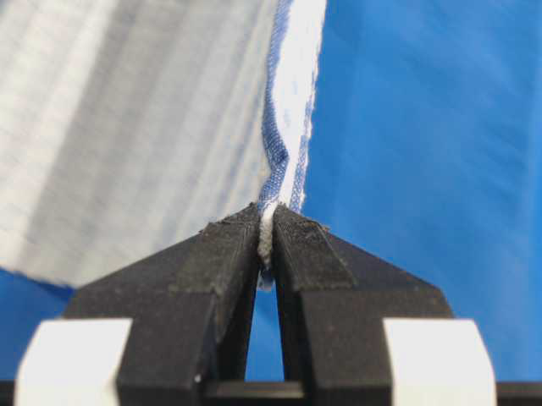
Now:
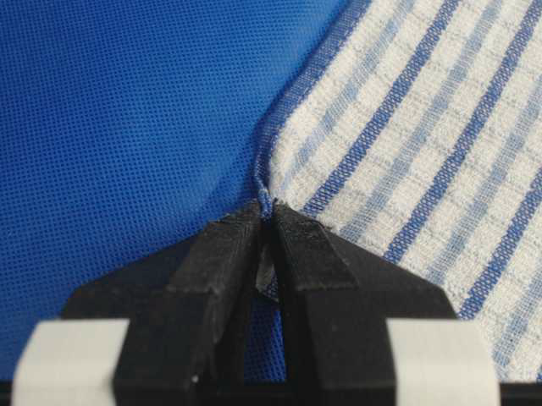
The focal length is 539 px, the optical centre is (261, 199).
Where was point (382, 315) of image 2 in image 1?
on the gripper
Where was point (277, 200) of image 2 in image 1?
moved
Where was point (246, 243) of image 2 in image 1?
on the gripper
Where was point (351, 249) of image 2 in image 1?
on the gripper
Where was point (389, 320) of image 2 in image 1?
on the gripper
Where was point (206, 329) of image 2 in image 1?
on the gripper
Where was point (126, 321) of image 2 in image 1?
on the gripper
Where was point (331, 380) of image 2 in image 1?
on the gripper
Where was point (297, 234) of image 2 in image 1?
on the gripper
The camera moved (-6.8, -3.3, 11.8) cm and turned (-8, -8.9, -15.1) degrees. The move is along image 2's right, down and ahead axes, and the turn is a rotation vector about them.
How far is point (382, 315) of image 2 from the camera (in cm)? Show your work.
Match in image 1: it moves with the camera, so can't triangulate
Depth ≈ 7.8 cm
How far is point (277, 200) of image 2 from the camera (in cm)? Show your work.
Match in image 1: it moved, so can't triangulate
Depth ≈ 15.9 cm
